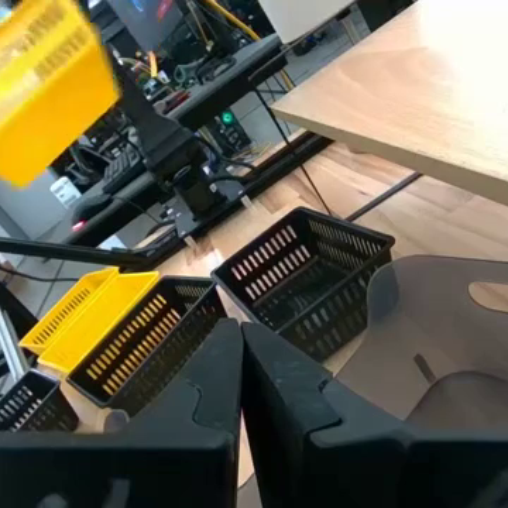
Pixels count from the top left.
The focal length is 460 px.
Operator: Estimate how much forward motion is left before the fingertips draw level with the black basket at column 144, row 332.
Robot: Approx. 34 centimeters.
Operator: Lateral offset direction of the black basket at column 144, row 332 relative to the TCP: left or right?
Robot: Left.
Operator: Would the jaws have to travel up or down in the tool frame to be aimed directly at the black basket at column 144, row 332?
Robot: Down.
